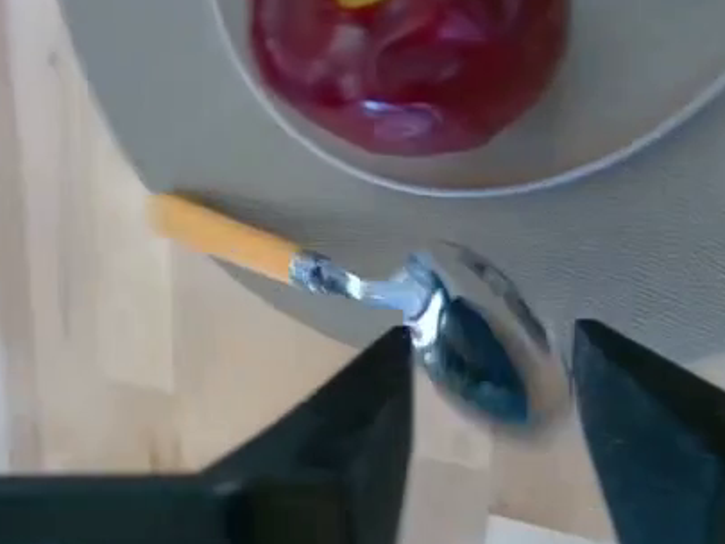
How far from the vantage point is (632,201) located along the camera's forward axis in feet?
0.513

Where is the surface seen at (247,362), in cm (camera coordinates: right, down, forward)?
(-4.4, 3.5, 23.5)

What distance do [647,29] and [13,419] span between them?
334 millimetres

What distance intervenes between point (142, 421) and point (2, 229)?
0.122 m

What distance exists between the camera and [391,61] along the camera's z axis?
109 mm

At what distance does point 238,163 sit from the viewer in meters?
0.221

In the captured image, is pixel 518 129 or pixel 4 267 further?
pixel 4 267

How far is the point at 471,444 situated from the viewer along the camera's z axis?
0.191 m

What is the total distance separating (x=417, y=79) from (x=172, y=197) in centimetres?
14.7

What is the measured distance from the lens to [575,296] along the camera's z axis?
0.551ft

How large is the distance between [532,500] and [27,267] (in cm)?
25.4

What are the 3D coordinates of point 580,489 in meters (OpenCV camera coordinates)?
(0.068, 0.068, 0.175)

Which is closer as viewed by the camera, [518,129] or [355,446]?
[355,446]

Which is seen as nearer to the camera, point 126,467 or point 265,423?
point 265,423

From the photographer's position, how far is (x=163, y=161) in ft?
0.791

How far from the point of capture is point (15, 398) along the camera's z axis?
31.3 cm

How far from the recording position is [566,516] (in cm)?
17.9
